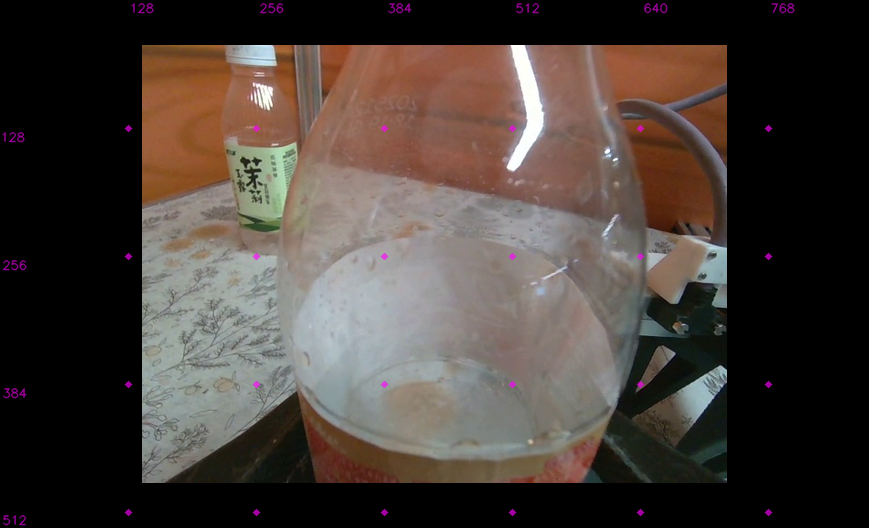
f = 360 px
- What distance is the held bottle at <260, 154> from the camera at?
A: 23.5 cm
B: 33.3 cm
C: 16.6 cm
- B: 33.3 cm
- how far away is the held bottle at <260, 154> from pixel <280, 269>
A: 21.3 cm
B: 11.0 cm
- B: 11.0 cm
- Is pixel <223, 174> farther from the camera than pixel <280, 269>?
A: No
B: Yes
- B: Yes
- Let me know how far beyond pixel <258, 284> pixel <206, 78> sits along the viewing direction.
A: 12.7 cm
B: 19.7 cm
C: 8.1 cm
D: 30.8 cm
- B: 19.7 cm
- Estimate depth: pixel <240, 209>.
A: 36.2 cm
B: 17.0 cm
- A: 36.2 cm
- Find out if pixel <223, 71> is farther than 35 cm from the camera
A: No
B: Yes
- B: Yes
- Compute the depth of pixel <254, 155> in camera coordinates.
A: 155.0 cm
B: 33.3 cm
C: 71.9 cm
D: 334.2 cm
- B: 33.3 cm
